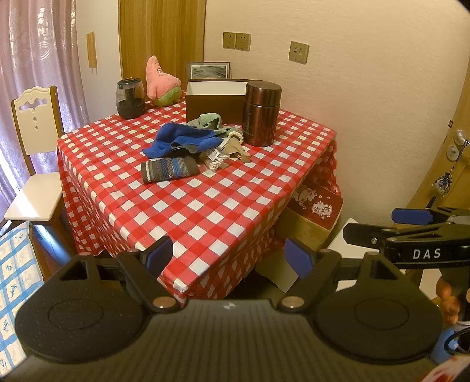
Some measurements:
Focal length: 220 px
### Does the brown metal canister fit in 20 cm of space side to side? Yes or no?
Yes.

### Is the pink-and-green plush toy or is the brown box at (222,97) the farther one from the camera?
The pink-and-green plush toy.

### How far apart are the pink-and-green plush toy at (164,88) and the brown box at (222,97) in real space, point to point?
Approximately 30.8 cm.

